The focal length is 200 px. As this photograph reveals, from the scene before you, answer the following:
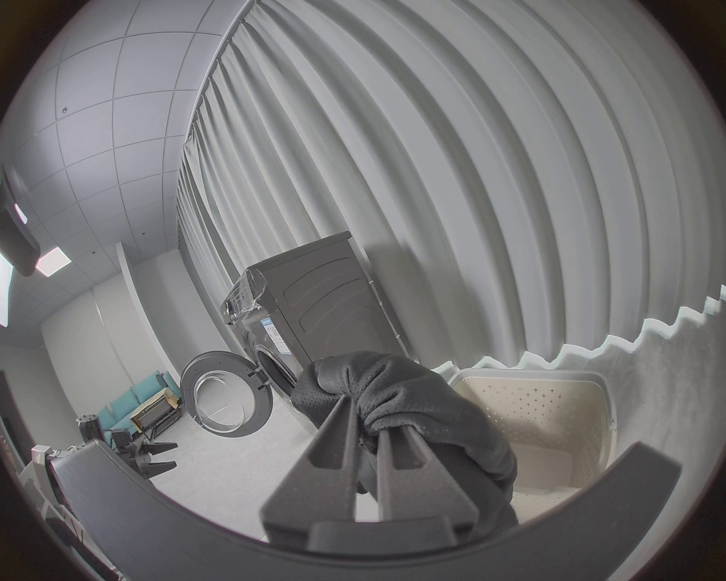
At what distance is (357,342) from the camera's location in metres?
0.63

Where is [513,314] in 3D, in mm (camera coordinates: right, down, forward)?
(603, 100, 672)

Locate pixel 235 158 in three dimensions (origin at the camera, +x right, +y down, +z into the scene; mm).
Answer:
(-998, -1013, 1169)

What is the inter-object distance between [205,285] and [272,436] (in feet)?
8.22

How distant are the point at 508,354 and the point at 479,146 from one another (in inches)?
32.97

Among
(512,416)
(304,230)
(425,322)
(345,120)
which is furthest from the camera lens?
(304,230)

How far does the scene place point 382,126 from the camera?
64.8 cm

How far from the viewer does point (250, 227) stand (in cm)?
136.6

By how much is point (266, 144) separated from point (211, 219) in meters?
1.03

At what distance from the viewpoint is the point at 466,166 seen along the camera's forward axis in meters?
0.56

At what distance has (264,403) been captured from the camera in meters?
0.79

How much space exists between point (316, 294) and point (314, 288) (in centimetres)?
1.8

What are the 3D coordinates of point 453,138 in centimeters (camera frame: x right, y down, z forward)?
(31.0, -52.3, 53.9)

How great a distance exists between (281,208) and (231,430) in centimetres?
121.1

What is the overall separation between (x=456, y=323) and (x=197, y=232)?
2691 mm

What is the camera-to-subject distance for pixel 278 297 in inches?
18.54

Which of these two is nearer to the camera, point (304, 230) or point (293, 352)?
point (293, 352)

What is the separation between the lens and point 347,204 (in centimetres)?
83.5

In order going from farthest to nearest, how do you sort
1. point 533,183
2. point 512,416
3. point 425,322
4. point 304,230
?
point 304,230
point 425,322
point 533,183
point 512,416

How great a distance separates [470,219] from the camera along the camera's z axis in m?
0.61

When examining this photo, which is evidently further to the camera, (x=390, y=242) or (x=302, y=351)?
(x=390, y=242)

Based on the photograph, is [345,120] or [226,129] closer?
[345,120]

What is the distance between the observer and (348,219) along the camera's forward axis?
0.86 m
